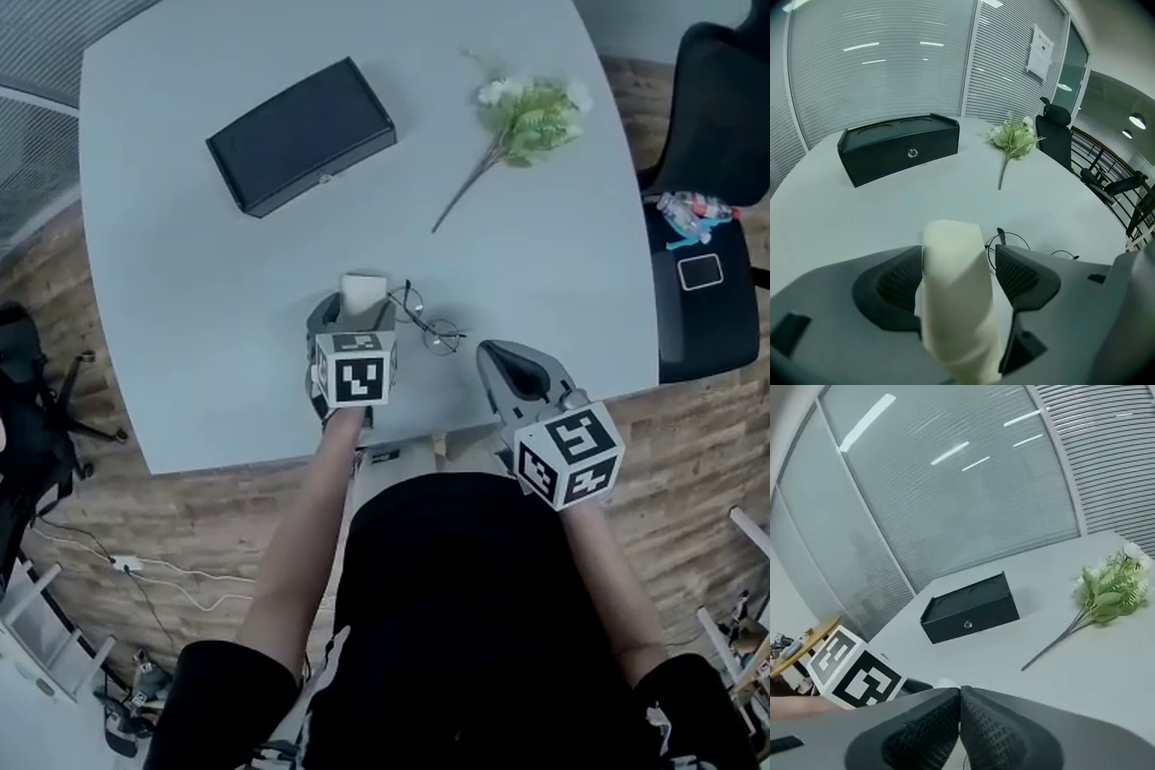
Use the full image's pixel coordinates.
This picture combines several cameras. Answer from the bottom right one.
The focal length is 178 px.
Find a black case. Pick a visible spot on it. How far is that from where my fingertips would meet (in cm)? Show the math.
Where the fingertips would meet: at (948, 683), depth ≈ 10.7 cm
Black case: at (970, 608), depth ≈ 42.7 cm
Ahead = object depth - fingertip depth = 42.7 - 10.7 = 32.0 cm
Right of the fingertips ≈ 3.4 cm
Down from the fingertips ≈ -3.2 cm
Straight-line distance = √(ahead² + right² + down²) = √(32.0² + 3.4² + (-3.2)²) = 32.3 cm
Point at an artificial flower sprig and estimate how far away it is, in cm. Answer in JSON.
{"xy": [1108, 591], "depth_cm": 26.8}
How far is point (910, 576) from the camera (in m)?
1.225
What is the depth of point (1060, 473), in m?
0.638
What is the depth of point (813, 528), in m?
1.312
